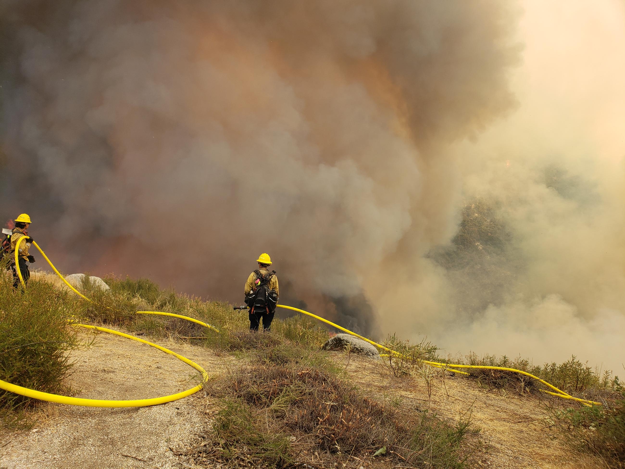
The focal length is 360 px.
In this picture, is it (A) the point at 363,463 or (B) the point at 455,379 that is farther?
(B) the point at 455,379

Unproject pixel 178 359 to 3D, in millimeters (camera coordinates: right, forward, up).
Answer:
(-2486, 6645, -2313)

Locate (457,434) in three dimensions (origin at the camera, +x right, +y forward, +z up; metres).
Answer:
(1.72, 4.28, -2.37)

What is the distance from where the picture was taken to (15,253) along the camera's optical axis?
853 cm

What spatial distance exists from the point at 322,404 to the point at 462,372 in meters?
5.26

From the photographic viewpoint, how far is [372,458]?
11.9ft

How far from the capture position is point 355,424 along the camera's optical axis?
388 cm

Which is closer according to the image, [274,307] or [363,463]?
[363,463]

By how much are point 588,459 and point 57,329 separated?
5921 millimetres

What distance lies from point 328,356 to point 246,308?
3.03 meters

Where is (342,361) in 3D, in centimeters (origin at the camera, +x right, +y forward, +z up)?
(68, 824, -290)

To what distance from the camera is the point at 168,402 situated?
168 inches

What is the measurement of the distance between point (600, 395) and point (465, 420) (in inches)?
152

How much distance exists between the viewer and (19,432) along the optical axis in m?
3.26

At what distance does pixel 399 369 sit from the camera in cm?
778

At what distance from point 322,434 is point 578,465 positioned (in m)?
2.81

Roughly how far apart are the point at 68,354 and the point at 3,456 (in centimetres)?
290

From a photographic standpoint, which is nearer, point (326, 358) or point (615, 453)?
point (615, 453)

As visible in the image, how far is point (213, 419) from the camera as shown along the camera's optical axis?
13.1 ft

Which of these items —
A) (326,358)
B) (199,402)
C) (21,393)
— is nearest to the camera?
(21,393)

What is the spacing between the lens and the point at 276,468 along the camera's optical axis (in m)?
3.30

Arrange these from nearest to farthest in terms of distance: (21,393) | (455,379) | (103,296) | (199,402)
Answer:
(21,393) → (199,402) → (455,379) → (103,296)

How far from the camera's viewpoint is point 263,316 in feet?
31.0
